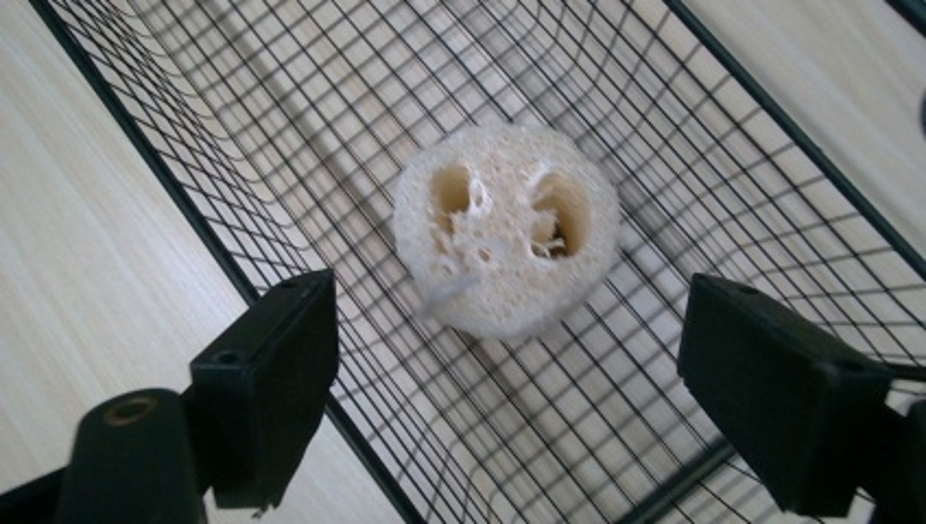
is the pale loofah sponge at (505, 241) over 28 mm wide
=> Yep.
